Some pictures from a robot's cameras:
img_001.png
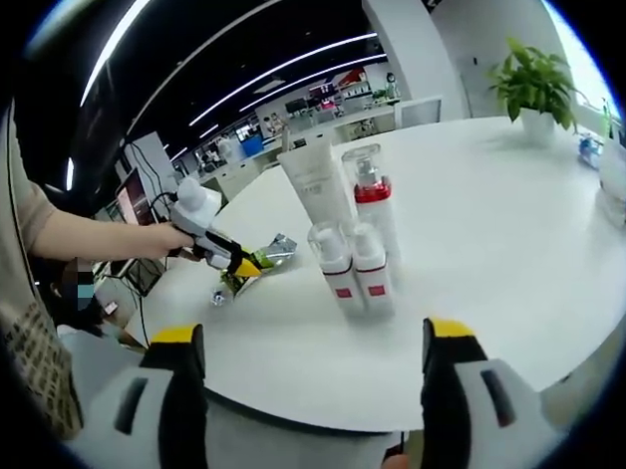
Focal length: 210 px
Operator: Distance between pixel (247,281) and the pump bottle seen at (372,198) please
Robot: 28.3 cm
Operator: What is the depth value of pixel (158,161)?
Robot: 344.1 cm
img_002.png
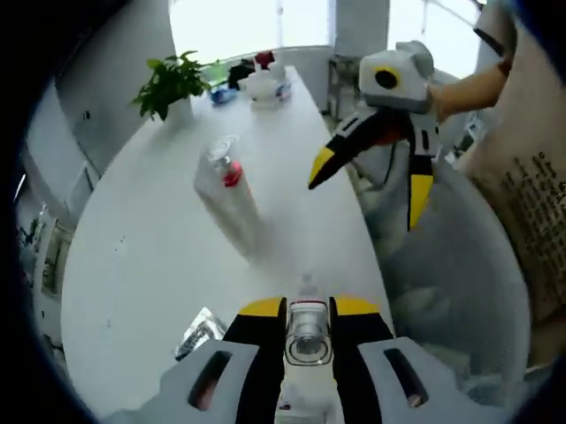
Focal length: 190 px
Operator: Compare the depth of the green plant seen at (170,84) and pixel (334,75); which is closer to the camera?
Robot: the green plant seen at (170,84)
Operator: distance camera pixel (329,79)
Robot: 164.3 cm
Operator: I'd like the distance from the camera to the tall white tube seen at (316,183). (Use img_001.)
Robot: 21.3 cm
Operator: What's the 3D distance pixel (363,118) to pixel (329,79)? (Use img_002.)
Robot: 203.5 cm
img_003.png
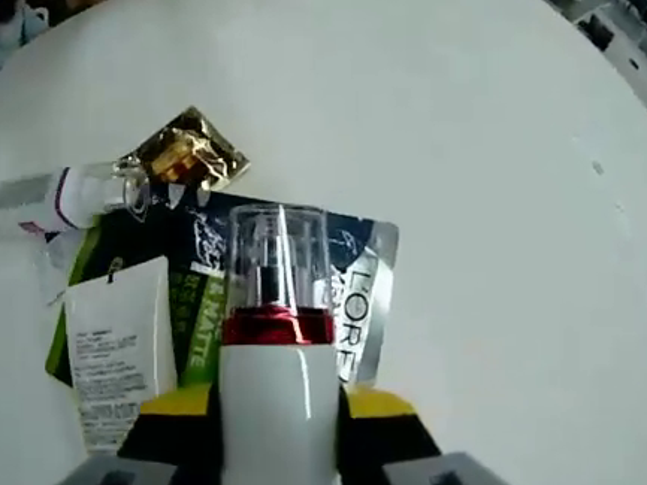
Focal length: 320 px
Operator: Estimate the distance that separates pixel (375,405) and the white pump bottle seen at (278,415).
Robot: 3.1 cm
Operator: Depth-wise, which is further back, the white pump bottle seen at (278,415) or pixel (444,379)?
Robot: pixel (444,379)
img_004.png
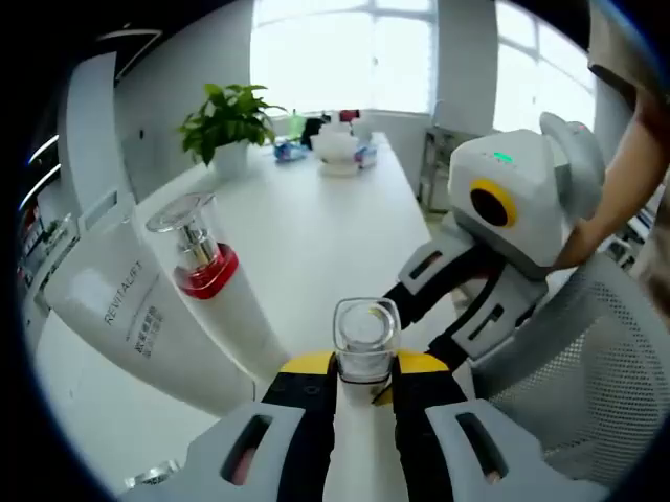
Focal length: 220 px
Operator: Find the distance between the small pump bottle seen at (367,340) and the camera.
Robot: 9.7 cm
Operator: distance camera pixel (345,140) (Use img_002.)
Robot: 18.9 cm
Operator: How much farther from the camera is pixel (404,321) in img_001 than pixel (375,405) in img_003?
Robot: 11.2 cm
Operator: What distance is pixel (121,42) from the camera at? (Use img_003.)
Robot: 21.5 cm
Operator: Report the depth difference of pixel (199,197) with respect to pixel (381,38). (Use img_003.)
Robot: -8.4 cm
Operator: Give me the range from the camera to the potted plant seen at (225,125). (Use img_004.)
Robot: 50.2 cm
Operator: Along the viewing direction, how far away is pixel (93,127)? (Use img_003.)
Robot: 16.9 cm
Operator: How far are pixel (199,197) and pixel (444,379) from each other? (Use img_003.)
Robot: 15.0 cm
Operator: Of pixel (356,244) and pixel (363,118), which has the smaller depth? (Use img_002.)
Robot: pixel (363,118)
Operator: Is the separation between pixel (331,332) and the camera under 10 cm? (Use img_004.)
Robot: no
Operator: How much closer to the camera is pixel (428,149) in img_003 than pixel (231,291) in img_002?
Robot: 8.2 cm
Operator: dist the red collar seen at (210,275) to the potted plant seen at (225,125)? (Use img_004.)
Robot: 65.7 cm
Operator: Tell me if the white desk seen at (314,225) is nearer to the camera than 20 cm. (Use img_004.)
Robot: no
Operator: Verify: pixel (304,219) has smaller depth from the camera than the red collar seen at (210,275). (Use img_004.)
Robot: no
